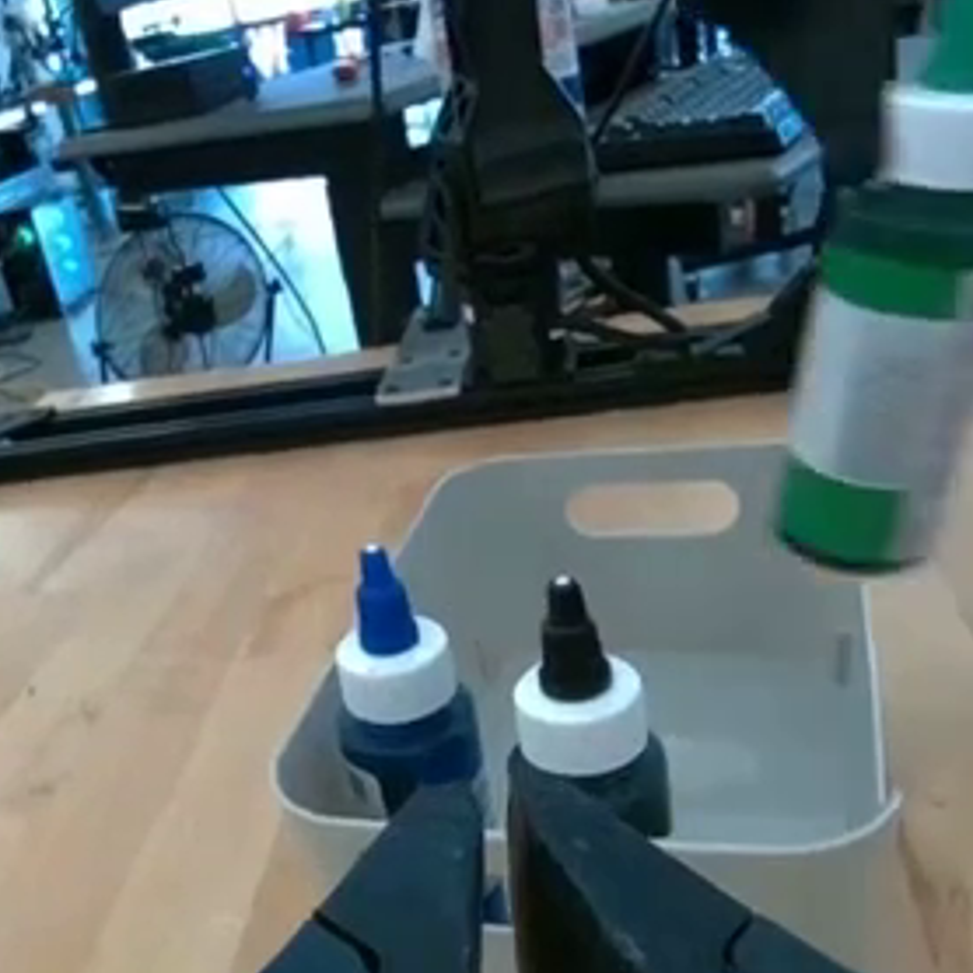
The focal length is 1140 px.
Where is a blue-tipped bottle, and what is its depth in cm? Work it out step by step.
Pixel: (411, 743)
Opposite edges: (340, 685), (455, 672)
Size in the image = √((455 − 340)² + (685 − 672)²) = 116 px
True size ≈ 2.8 cm
Depth = focal length × true size ÷ size in the image = 1140 × 2.8 ÷ 116 = 27.5 cm
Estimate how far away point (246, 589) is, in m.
0.541
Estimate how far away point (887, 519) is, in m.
0.225
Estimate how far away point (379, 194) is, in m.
1.070
